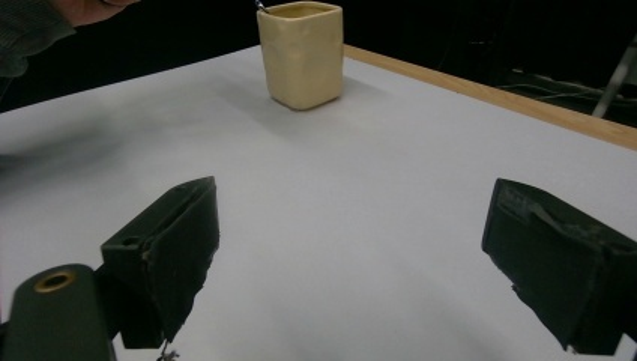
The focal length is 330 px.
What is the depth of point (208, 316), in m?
0.205
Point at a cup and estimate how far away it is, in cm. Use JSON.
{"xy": [301, 24], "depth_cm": 34.6}
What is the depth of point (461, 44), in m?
1.459
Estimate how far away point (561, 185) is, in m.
0.281
